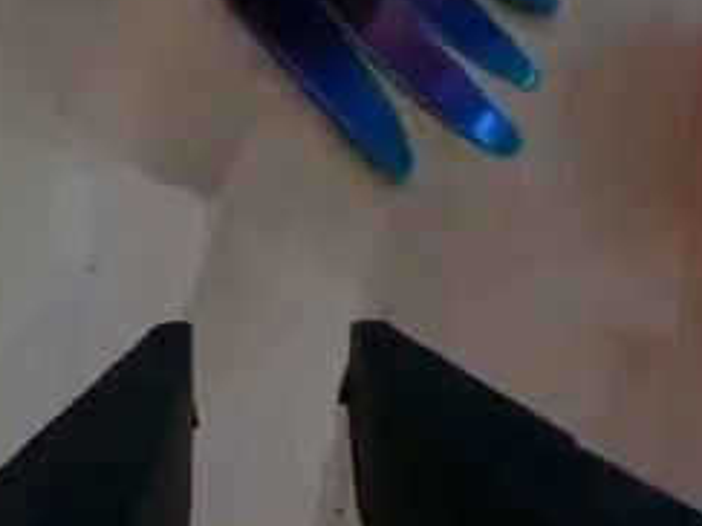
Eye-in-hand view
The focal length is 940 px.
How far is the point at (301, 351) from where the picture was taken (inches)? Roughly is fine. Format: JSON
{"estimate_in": 9}
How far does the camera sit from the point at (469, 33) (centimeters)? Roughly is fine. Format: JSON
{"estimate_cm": 27}
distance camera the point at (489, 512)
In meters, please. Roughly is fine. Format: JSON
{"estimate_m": 0.07}
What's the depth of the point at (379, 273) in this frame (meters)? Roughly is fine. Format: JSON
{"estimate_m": 0.24}
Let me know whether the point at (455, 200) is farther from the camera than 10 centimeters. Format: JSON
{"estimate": true}
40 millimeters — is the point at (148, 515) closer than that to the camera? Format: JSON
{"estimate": false}
